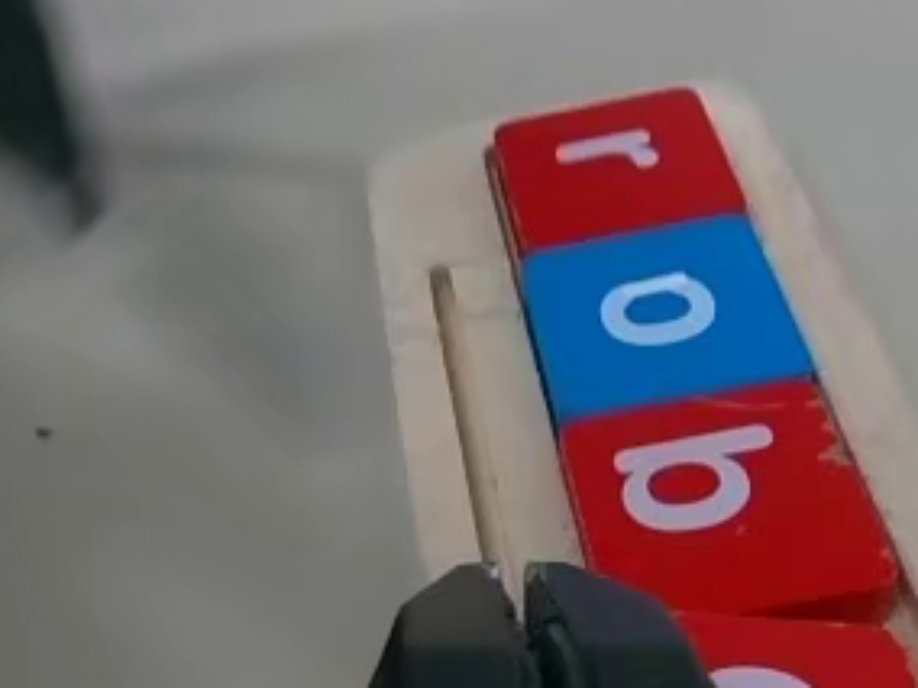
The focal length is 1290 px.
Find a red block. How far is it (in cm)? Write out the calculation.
Pixel: (722, 505)
Edges: (587, 545), (867, 494)
Apparent size = √((867 - 587)² + (545 - 494)²) = 285 px
True size ≈ 3.1 cm
Depth = focal length × true size / apparent size = 1290 × 3.1 / 285 = 14.0 cm
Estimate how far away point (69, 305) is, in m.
0.20
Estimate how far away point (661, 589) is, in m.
0.14
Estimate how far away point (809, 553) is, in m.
0.13
